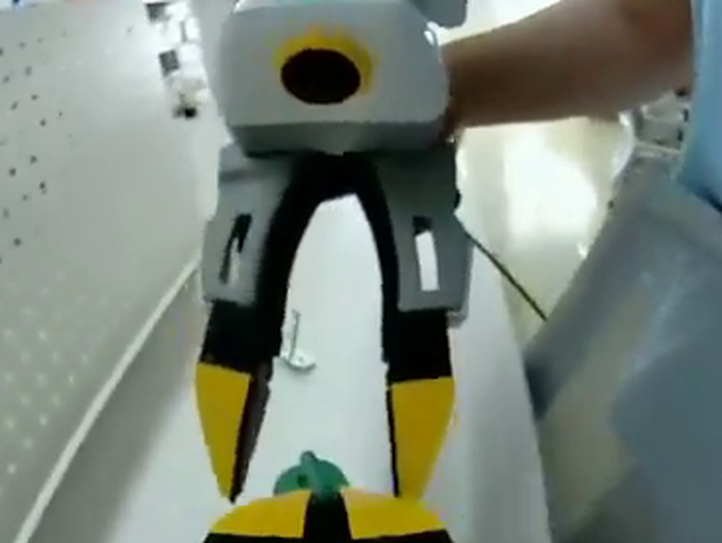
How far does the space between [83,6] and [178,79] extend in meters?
4.245

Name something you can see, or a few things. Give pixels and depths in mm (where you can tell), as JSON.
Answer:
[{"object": "green hook assembly", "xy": [312, 472], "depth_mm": 121}, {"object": "small metal hook", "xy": [290, 348]}]

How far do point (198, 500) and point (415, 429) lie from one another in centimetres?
21.4

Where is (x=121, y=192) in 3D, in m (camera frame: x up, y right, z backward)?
(0.087, -0.251, -0.387)

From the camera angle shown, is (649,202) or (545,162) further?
(545,162)

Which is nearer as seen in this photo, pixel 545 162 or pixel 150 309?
pixel 150 309

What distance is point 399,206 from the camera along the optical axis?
14.8 cm

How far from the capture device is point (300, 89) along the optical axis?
116 mm

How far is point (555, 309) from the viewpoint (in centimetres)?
31.3

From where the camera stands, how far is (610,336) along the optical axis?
0.251 meters

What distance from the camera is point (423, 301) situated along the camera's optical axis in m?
0.138

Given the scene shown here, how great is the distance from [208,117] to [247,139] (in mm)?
1645

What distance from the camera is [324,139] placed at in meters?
0.142

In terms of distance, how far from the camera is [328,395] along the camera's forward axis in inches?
12.85

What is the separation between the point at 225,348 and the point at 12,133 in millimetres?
289

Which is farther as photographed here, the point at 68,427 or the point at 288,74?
the point at 68,427

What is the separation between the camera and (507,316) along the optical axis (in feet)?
1.230

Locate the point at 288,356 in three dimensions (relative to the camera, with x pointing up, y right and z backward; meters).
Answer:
(-0.075, -0.063, -0.361)
